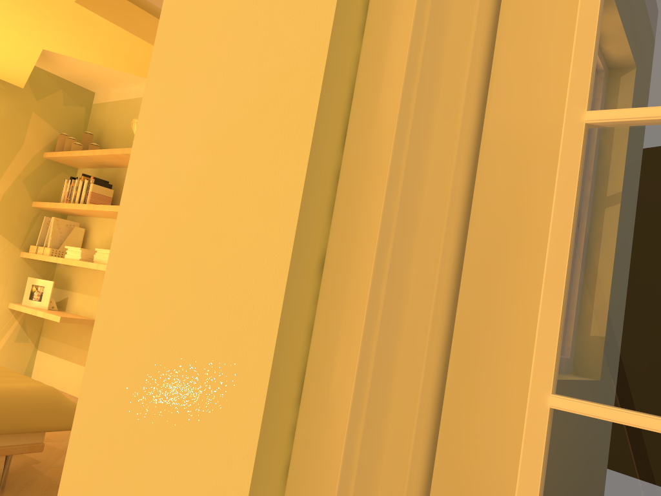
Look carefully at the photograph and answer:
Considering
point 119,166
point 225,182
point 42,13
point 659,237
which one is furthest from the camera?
point 119,166

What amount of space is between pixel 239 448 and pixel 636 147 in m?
0.55

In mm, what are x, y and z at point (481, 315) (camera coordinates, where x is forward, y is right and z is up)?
(688, 182, -81)

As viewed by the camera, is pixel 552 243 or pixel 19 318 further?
pixel 19 318

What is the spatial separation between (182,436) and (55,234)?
414 cm

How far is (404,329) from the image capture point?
70 cm

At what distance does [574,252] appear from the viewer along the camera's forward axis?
0.66 m

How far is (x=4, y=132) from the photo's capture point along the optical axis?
168 inches

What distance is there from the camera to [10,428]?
7.03 ft

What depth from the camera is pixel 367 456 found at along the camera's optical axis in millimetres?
648

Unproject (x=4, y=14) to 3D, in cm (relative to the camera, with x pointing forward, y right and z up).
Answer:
(298, -170, 122)

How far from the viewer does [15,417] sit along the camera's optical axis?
7.08ft

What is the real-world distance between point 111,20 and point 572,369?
290cm

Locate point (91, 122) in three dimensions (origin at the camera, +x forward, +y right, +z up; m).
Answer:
(4.78, -2.00, 1.05)

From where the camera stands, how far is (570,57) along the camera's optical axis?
68 centimetres

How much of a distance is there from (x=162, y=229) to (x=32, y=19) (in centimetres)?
283

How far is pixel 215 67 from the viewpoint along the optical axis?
770 millimetres

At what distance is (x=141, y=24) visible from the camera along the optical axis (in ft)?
9.82

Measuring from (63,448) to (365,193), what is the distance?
2.90 meters

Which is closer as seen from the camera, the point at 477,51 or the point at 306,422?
the point at 306,422

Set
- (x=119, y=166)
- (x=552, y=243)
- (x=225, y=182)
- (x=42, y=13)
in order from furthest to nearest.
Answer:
(x=119, y=166) → (x=42, y=13) → (x=225, y=182) → (x=552, y=243)

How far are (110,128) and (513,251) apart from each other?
177 inches

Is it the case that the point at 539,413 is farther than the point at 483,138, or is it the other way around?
the point at 483,138
